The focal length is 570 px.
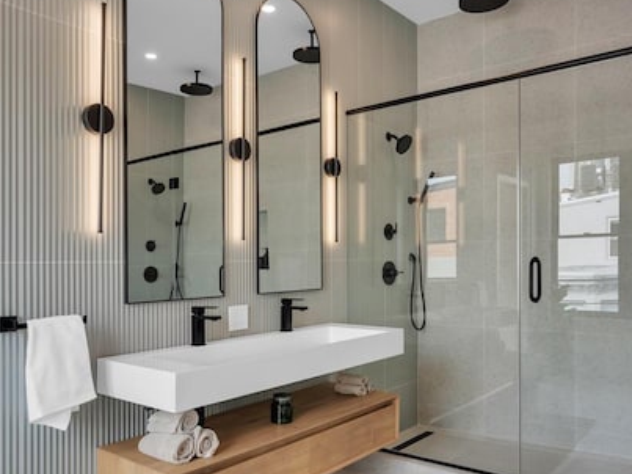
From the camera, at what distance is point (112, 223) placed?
2133 millimetres

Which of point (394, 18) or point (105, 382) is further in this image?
point (394, 18)

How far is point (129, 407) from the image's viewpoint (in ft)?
7.16

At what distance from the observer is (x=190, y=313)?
242 centimetres

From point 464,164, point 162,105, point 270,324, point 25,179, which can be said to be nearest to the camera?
point 25,179

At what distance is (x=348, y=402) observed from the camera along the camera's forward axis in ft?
8.99

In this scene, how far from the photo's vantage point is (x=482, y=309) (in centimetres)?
324

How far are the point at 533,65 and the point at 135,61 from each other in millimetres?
2438

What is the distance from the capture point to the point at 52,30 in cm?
199

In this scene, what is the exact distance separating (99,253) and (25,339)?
39cm

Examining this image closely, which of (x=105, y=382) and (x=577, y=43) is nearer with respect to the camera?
(x=105, y=382)

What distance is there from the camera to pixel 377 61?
3609 mm

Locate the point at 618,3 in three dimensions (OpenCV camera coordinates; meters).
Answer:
(1.70, -1.30, 3.24)

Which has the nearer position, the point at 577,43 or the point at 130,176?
the point at 130,176

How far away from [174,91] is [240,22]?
0.56m

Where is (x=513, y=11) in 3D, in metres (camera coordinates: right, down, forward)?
(1.24, -1.40, 3.61)

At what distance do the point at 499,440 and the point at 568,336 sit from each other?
0.68 metres

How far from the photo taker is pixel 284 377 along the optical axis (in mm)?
2124

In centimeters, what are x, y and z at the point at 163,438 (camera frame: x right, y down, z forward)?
(-52, 69, 192)

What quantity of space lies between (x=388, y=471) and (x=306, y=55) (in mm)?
2296

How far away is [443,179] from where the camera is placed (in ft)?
11.1

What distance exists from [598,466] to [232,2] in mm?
2832

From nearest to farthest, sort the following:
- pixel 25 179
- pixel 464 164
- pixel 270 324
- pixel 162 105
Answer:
pixel 25 179 → pixel 162 105 → pixel 270 324 → pixel 464 164
